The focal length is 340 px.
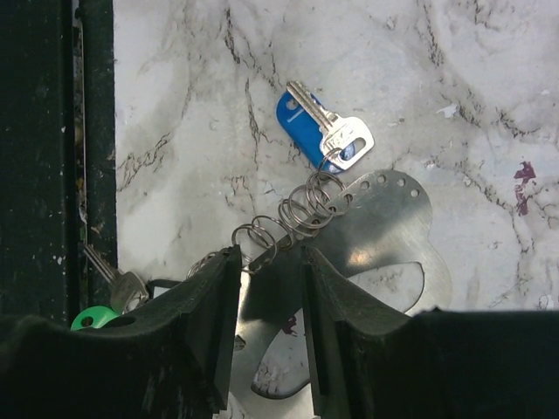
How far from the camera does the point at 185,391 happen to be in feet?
0.244

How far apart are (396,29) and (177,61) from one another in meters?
0.115

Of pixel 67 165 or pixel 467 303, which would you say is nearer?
pixel 467 303

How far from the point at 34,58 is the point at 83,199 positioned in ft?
0.285

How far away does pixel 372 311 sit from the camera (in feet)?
0.254

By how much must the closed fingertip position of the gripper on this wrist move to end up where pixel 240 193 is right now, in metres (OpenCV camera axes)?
(-0.016, -0.029, 0.029)

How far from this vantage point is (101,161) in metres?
0.195

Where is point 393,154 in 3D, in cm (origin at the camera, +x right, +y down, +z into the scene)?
(5.5, -2.8, 16.8)

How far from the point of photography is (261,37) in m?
0.178

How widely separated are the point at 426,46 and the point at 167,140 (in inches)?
5.54

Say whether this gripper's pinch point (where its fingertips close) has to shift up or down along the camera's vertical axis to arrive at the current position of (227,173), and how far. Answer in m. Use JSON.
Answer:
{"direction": "up", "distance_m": 0.040}

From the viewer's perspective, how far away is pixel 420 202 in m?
0.166

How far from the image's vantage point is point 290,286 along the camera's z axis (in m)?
0.173

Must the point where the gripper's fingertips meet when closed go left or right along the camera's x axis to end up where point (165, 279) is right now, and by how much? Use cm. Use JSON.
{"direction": "left", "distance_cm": 5.6}

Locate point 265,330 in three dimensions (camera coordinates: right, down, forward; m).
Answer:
(-0.009, 0.060, 0.174)

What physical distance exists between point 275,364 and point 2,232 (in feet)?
0.570

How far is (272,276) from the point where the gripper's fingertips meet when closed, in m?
0.028

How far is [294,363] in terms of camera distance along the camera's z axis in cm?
17.2

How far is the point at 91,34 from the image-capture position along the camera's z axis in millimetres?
198

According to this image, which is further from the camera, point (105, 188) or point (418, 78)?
point (105, 188)

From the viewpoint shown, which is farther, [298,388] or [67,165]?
[67,165]

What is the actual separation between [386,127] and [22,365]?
16.6cm

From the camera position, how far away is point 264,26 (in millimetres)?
178

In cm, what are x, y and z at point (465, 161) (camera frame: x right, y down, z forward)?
(8.9, -2.5, 16.4)

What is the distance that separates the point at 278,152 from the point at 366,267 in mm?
73
